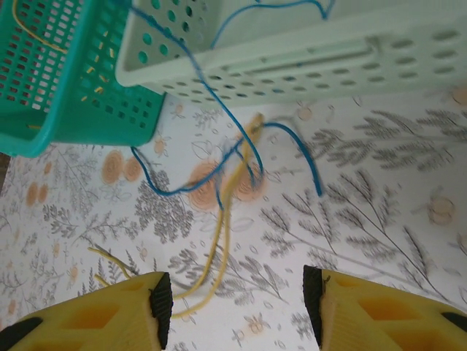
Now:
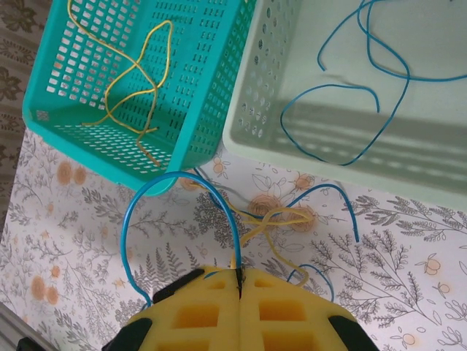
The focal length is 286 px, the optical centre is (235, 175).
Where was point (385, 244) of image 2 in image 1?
[361, 191]
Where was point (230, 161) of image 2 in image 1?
[170, 134]
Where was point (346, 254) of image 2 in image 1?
[308, 218]
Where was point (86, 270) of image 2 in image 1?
[37, 299]
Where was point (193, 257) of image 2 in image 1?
[133, 261]
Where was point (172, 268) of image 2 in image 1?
[112, 281]
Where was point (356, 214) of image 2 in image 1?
[315, 158]
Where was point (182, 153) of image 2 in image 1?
[61, 92]
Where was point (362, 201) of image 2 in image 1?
[320, 138]
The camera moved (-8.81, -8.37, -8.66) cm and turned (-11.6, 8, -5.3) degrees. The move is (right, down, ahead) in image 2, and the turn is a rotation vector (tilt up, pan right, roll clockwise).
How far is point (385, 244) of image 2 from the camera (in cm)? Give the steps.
In image 1: (361, 191)
Lens distortion: small
Corrected for the turn = (361, 191) rotated by (11.6, -8, 5.3) degrees = (317, 143)
Parallax in y = 143 − 244 = -101 px
Pixels from centre = 143 − 175 = -32 px
Depth = (focal length × move down − pixels from centre × move ahead) / parallax = (286 × (-8.37) − (-32) × (-8.66)) / (-101) = (-2393.82 − 277.12) / (-101) = -2670.94 / (-101) = 26.4 cm
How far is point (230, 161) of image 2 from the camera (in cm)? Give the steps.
In image 1: (170, 134)
Lens distortion: small
Corrected for the turn = (170, 134) rotated by (11.6, -8, 5.3) degrees = (129, 60)
Parallax in x = 129 − 230 = -101 px
Pixels from centre = 129 − 235 = -106 px
Depth = (focal length × move right − pixels from centre × move ahead) / parallax = (286 × (-8.81) − (-106) × (-8.66)) / (-101) = (-2519.66 − 917.96) / (-101) = -3437.62 / (-101) = 34.0 cm
